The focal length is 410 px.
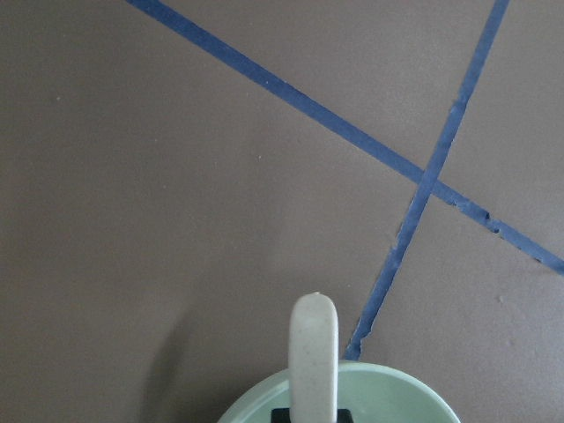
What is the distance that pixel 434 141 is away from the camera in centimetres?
25.5

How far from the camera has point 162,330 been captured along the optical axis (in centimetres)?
20.5

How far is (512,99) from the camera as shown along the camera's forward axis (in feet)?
0.901

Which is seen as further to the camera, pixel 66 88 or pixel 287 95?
pixel 287 95

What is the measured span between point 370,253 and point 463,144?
0.095m

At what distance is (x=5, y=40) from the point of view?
193 millimetres

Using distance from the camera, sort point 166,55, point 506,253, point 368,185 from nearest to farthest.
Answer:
point 166,55, point 368,185, point 506,253

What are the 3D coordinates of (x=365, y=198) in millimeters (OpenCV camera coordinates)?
(48, -9, 240)

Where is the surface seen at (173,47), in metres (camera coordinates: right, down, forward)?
(-0.057, -0.087, 0.214)

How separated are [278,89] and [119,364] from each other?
0.539 ft

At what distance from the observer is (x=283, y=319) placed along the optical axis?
8.74 inches

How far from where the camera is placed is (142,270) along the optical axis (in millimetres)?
204

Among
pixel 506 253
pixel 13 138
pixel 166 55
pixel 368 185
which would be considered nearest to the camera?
pixel 13 138

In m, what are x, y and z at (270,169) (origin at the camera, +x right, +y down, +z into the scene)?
(-0.006, -0.024, 0.225)

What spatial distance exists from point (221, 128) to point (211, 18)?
0.197 feet

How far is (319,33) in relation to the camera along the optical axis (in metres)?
0.237

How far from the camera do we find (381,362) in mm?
237

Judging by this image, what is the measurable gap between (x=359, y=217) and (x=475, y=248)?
0.083m

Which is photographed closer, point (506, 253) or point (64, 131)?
point (64, 131)

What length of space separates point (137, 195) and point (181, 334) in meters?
0.074

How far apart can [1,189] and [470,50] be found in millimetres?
281

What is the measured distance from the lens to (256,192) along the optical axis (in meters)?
0.222

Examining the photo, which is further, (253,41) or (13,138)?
(253,41)
